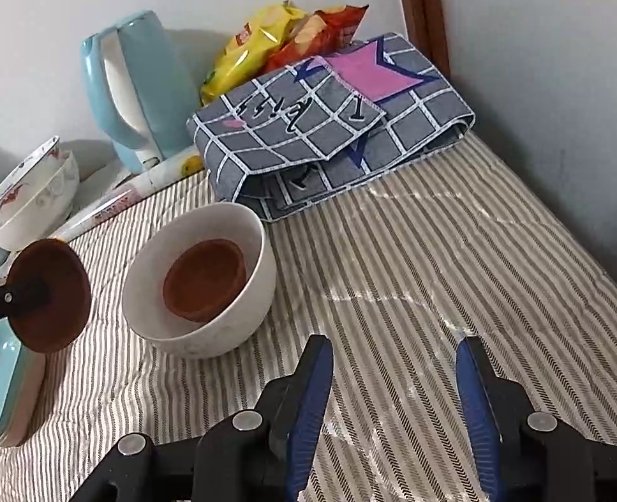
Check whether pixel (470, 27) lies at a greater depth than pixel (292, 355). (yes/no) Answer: Yes.
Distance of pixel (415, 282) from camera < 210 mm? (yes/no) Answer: No.
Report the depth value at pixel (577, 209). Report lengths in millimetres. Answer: Around 396 mm.
